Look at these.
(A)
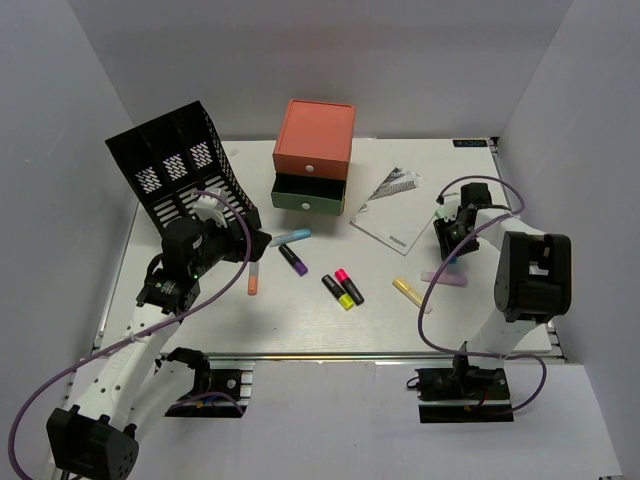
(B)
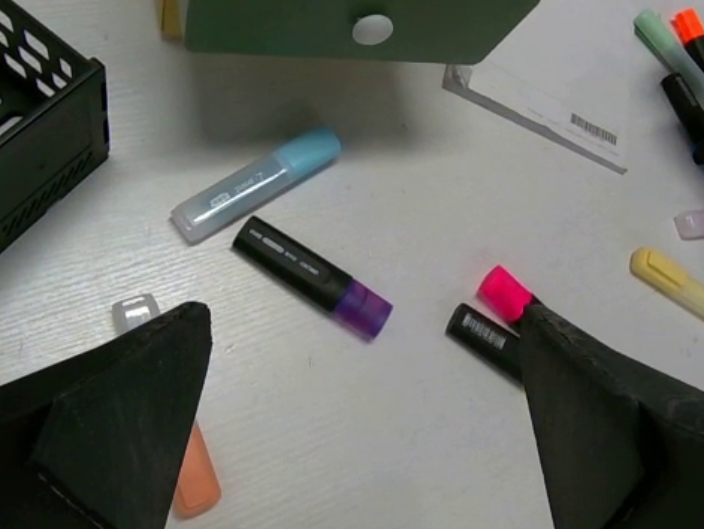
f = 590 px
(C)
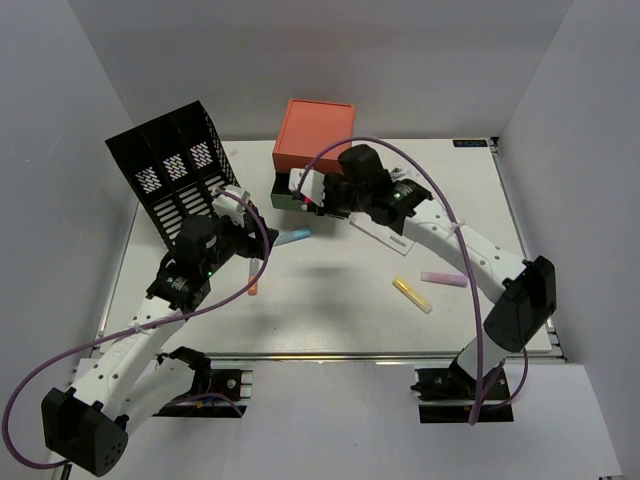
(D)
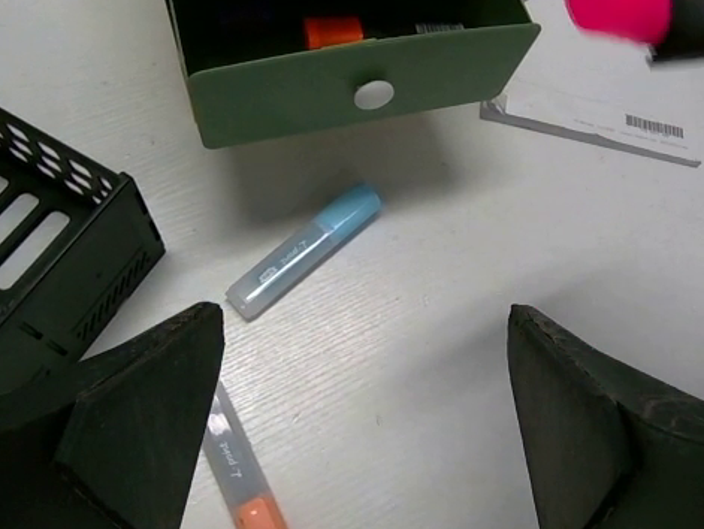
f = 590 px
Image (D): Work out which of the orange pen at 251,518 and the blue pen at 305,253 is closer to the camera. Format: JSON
{"estimate": "orange pen"}
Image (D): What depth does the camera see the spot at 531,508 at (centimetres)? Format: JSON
{"estimate_cm": 34.5}
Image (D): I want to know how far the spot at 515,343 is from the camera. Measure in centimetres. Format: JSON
{"estimate_cm": 13.8}
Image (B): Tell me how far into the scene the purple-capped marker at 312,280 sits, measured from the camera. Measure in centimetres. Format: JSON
{"estimate_cm": 35.8}
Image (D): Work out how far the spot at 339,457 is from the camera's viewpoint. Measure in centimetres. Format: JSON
{"estimate_cm": 34.6}
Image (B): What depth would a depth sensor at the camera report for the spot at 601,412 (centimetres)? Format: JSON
{"estimate_cm": 9.1}
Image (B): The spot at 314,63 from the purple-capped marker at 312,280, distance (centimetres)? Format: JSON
{"estimate_cm": 16.6}
